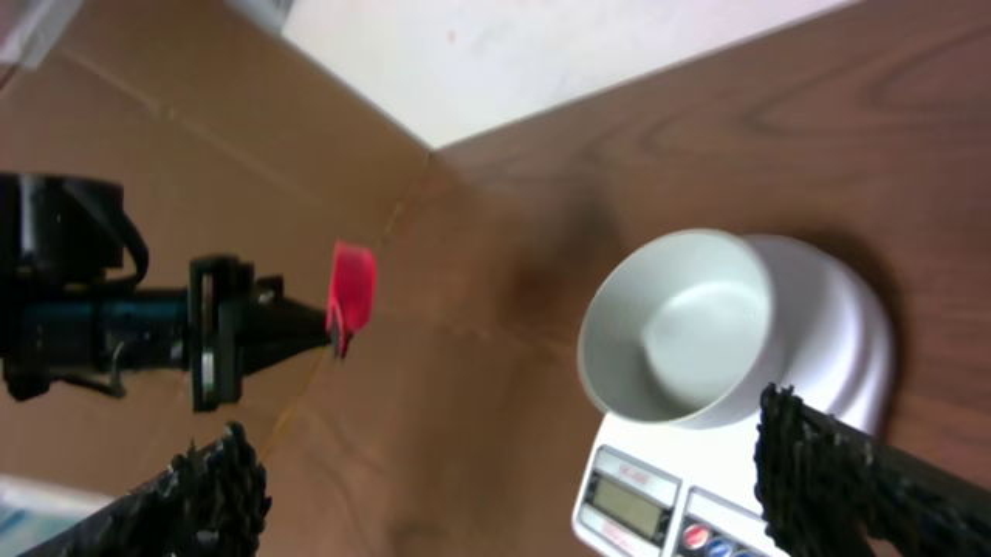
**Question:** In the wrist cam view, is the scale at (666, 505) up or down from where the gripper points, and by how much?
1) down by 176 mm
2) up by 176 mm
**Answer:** 1

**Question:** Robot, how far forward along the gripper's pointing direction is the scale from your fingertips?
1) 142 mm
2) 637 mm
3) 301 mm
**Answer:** 1

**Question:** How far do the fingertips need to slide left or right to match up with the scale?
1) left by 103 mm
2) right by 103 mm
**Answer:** 2

